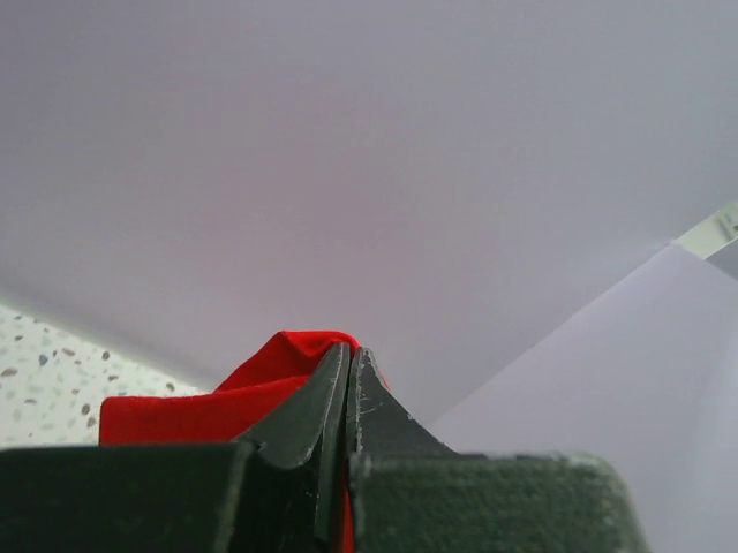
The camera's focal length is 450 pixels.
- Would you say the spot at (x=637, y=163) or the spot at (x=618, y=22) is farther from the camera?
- The spot at (x=637, y=163).
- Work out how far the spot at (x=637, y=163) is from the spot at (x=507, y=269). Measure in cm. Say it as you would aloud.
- Thirty-one centimetres.
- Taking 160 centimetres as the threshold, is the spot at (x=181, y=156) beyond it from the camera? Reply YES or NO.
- NO.
